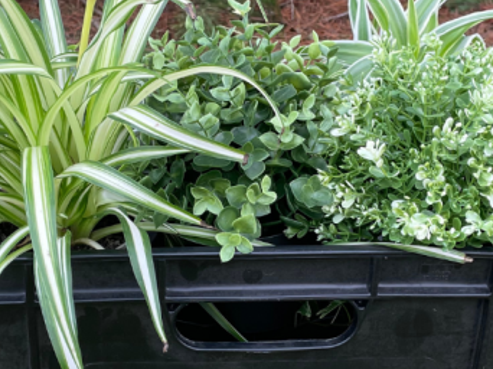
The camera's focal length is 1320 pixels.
What's the depth of the spider plant @ <423, 22> in this frame in centimetres? Use a full sentence.
=> The camera's distance to the spider plant @ <423, 22> comes out to 94.2 cm.
Tell me how far into the scene the round leafy plant @ <247, 127> sits, measured from the camera. Give it in centimetres. Use a full sentence.
=> The camera sees the round leafy plant @ <247, 127> at a depth of 82.5 cm.
Quick one: depth of the spot at <94, 329> in centimetres? Use a full sentence.
=> From the lens, the spot at <94, 329> is about 80.1 cm away.
depth from camera for the spot at <374, 273>
Give it in centimetres. Use a full sentence.
=> The estimated depth of the spot at <374, 273> from the camera is 79.8 cm.
Judging from the image, how far is the round leafy plant @ <247, 127> from the spider plant @ <423, 22> in centimetres? Use a full sentence.
=> The distance from the round leafy plant @ <247, 127> to the spider plant @ <423, 22> is 19.0 cm.
Report the depth value at the spot at <427, 313>. Give it in centimetres. Use a full sentence.
=> The z-distance from the camera to the spot at <427, 313> is 81.9 cm.
Camera distance of the spot at <395, 322> in centimetres? Use a full sentence.
=> From the lens, the spot at <395, 322> is about 82.0 cm away.
